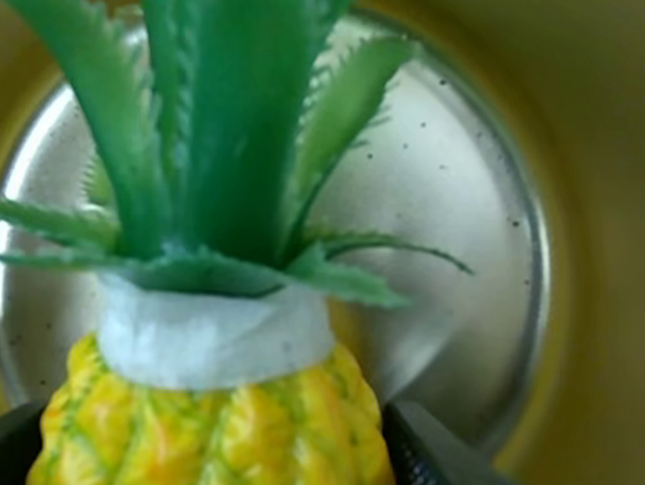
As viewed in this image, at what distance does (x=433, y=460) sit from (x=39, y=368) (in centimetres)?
9.7

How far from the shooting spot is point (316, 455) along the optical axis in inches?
3.36

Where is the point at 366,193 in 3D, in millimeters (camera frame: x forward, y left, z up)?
(137, -9, 10)

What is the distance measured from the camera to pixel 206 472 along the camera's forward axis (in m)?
0.08

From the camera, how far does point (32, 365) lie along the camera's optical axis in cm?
14.5

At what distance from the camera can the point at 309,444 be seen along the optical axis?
0.09 metres

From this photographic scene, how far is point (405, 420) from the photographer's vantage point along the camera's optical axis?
0.10m

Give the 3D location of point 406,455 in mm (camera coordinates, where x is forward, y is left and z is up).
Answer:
(100, -13, -33)

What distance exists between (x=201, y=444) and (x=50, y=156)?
0.09m

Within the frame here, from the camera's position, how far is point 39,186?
14.0 centimetres

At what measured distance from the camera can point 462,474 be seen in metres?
0.09

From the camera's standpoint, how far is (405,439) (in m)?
0.10

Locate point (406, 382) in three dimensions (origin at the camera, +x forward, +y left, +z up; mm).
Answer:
(140, -18, -30)

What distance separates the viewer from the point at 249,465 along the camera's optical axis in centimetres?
8.1
